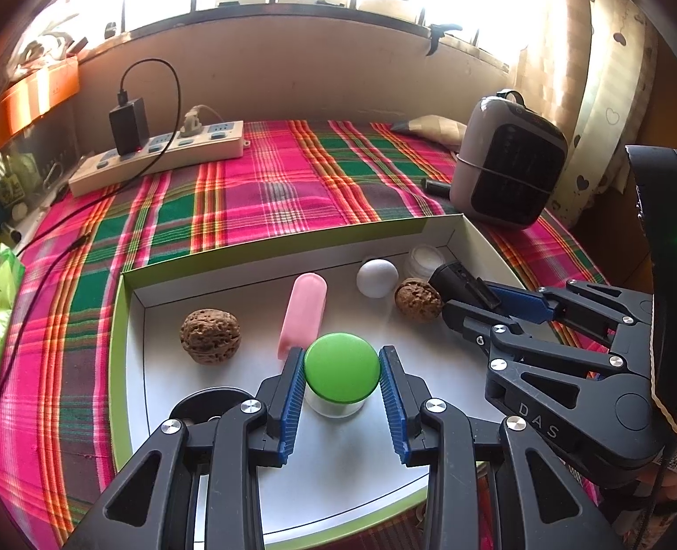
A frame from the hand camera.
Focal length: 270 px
Does the camera see the surface at [190, 224] at a greater distance than the surface at [369, 120]? Return a boolean. Answer: false
What depth would a depth sensor at the camera report for the surface at [432, 255]? Answer: around 183mm
Which sits in front relative to the camera, the surface at [465, 369] or the surface at [483, 131]? Answer: the surface at [465, 369]
Length of the straight line joining the surface at [369, 120] and the surface at [483, 131]? Answer: around 348mm
